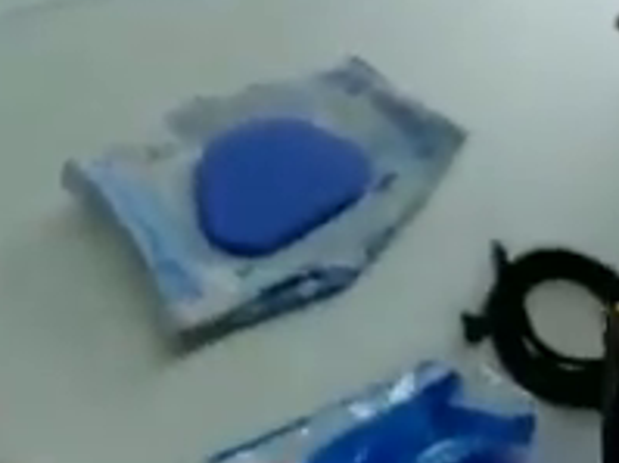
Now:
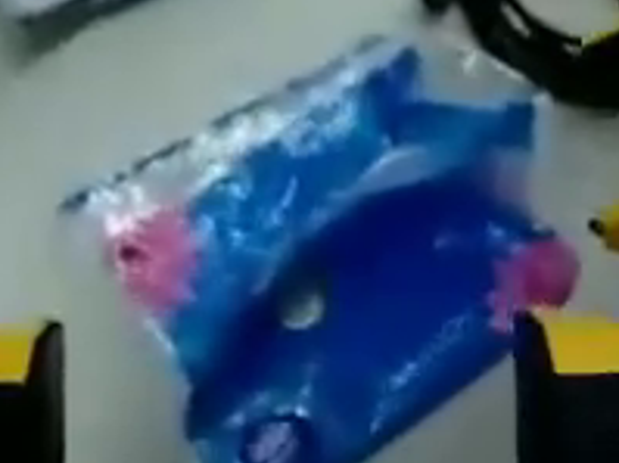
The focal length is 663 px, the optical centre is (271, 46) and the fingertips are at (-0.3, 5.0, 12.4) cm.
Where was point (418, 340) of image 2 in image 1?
out of view
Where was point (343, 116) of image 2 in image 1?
[407, 411]
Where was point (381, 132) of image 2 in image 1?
[430, 427]
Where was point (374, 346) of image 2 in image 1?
out of view
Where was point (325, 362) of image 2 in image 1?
out of view
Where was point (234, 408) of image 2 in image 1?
out of view
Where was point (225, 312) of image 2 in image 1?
out of view
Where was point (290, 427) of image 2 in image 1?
out of view
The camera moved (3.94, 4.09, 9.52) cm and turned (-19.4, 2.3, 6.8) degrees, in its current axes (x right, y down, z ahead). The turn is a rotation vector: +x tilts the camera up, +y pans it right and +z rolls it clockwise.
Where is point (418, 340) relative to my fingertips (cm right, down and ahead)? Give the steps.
Same point in image 1: out of view, so can't triangulate
Depth by eye ≈ 17.1 cm
Right of the camera ≈ 4.2 cm
Down from the camera ≈ 8.3 cm
Offset = (right, down, depth) − fingertips = (4.2, 8.3, 17.1) − (-0.3, 5.0, 12.4) = (4.5, 3.3, 4.7) cm
If I closed now, would that point be between the fingertips? no
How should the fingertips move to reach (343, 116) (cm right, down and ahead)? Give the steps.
Same point in image 1: (407, 411)
Lens distortion: too large to triangulate
Depth by eye ≈ 21.0 cm
Right of the camera = (x − centre x) × depth ÷ focal length = (343 − 271) × 21.0 ÷ 663 = 2.3 cm
Down from the camera = (y − centre y) × depth ÷ focal length = (116 − 46) × 21.0 ÷ 663 = 2.2 cm
Offset = (right, down, depth) − fingertips = (2.3, 2.2, 21.0) − (-0.3, 5.0, 12.4) = (2.6, -2.8, 8.6) cm
If I closed now, would that point be between the fingertips? no
